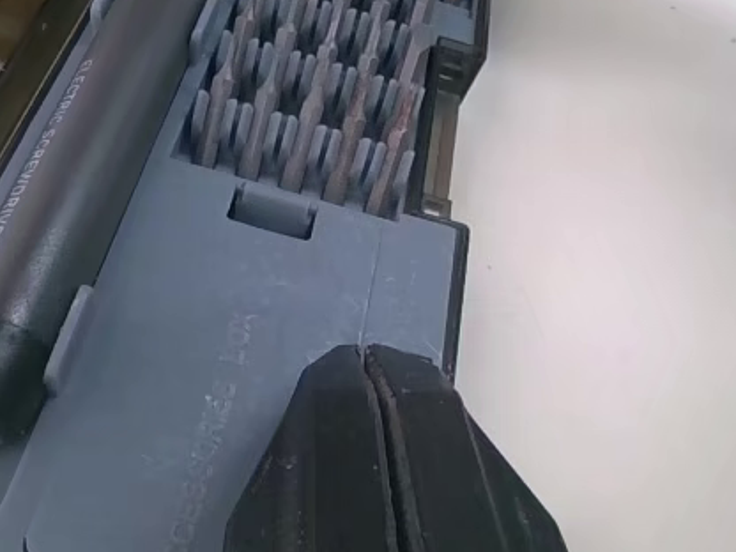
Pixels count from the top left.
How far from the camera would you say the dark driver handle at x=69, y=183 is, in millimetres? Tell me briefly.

Measured from the camera, the dark driver handle at x=69, y=183 is 99 millimetres away.

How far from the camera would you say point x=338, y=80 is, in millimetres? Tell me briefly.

Measured from the camera, point x=338, y=80 is 133 millimetres away.

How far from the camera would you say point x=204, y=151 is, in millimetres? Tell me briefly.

Measured from the camera, point x=204, y=151 is 119 millimetres away.

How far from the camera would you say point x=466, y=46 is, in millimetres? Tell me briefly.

Measured from the camera, point x=466, y=46 is 144 millimetres away.

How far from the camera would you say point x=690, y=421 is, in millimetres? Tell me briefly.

Measured from the camera, point x=690, y=421 is 137 millimetres away.

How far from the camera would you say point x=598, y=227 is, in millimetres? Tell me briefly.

Measured from the camera, point x=598, y=227 is 158 millimetres away.

